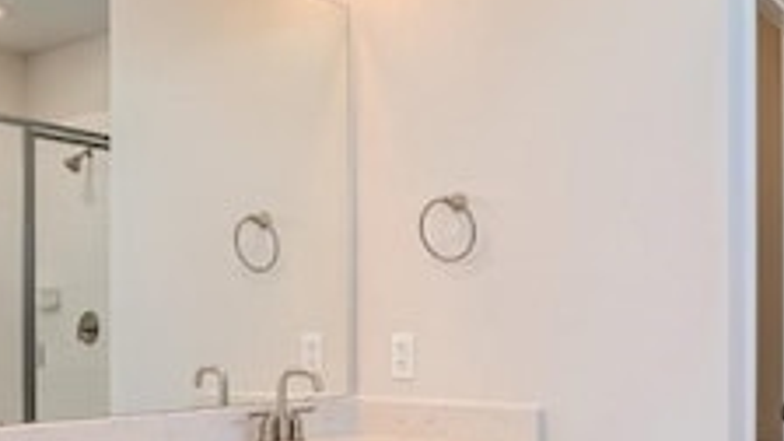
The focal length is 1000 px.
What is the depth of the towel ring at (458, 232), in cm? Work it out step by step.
Opposite edges: (448, 192), (448, 266)
Physical span ≈ 18.3 cm
Span in pixels = 266 - 192 = 74 px
Depth = focal length × physical span / span in pixels = 1000 × 18.3 / 74 = 247.3 cm
